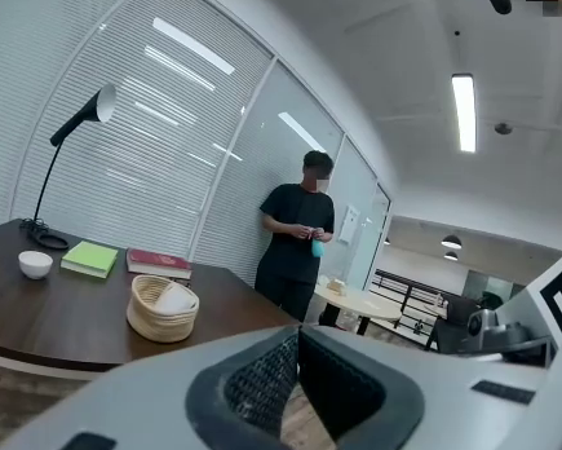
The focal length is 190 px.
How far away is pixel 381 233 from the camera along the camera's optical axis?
3.301 m

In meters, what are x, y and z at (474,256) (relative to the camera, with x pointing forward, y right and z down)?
(3.342, 4.592, 0.721)

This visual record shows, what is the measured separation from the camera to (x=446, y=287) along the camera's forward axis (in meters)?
3.637

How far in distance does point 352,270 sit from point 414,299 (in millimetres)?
1733

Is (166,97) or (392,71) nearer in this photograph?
(166,97)

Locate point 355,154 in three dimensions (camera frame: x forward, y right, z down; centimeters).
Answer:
(222.5, 90.9, -87.8)

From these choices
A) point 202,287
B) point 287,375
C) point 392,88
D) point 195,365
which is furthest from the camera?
point 392,88

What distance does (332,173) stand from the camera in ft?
6.555

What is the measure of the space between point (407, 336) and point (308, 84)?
380.5 centimetres

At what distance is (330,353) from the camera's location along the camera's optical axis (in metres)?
0.077

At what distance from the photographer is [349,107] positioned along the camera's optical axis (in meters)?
2.005

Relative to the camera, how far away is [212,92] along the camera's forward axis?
108.0 centimetres

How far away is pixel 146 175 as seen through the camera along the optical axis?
0.960 meters

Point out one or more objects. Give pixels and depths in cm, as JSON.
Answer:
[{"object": "holder", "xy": [160, 310], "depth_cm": 35.4}]

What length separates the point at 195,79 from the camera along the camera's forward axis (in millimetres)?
996

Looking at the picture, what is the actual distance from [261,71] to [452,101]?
94.53 inches

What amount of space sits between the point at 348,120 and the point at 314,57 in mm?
789

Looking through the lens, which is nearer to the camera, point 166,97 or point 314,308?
point 166,97
